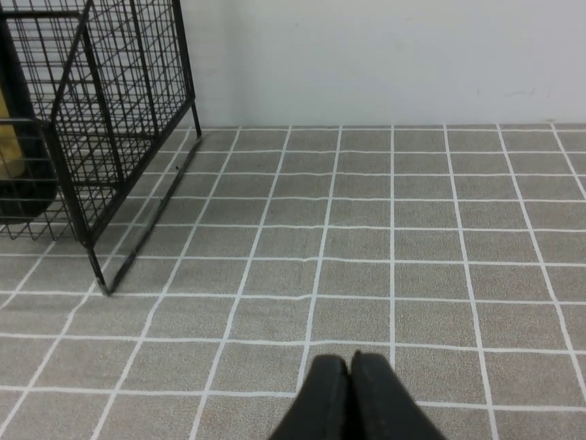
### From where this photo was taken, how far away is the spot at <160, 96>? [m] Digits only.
0.563

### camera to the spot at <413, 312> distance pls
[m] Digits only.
0.370

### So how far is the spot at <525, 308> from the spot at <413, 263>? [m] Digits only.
0.078

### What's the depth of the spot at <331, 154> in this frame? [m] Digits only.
0.547

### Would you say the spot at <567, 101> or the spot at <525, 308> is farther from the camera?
spot at <567, 101>

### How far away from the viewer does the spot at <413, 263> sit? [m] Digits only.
0.409

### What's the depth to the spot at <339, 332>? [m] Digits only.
0.362

